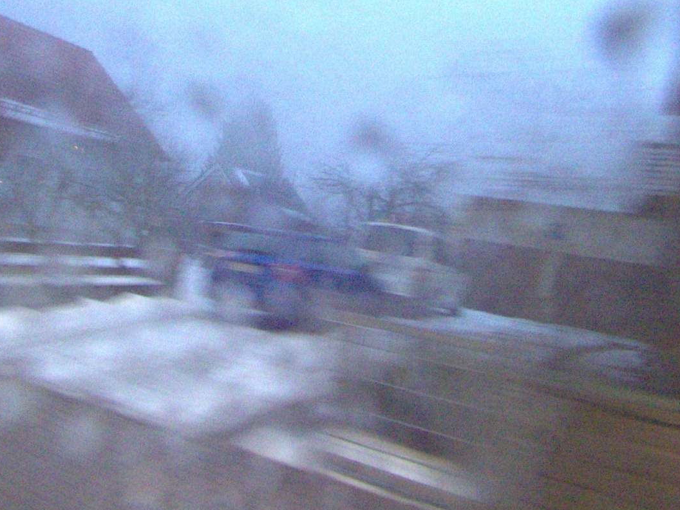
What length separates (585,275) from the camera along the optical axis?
384 centimetres

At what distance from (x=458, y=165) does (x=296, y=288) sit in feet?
17.4

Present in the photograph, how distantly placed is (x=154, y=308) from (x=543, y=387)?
23.5 feet

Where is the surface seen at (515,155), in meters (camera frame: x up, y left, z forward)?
(0.57, -1.04, 3.86)

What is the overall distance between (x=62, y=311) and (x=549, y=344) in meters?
6.26

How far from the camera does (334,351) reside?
398 cm

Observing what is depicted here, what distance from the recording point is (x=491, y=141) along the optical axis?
3.94 metres

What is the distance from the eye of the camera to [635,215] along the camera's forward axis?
3.52 m

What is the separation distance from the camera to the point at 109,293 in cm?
893

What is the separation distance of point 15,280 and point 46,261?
417mm

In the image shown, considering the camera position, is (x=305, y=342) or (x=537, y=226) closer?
(x=537, y=226)

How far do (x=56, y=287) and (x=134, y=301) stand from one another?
1.38 metres

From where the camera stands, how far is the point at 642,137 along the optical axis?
12.4ft

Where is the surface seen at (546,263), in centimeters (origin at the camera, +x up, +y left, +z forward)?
(-5, -128, 405)

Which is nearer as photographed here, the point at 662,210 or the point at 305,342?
the point at 662,210

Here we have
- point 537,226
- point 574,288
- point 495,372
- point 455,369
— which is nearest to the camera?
point 495,372

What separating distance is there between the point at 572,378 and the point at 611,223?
103cm

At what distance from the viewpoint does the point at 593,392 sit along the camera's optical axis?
3.54 meters

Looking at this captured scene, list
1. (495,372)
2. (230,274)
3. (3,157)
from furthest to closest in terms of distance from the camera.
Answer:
(3,157) > (230,274) > (495,372)

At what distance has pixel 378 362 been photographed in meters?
5.02

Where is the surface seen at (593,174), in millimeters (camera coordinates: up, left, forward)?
(446, -1458, 3764)

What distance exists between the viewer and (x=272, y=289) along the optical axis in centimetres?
876

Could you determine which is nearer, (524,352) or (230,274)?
(524,352)
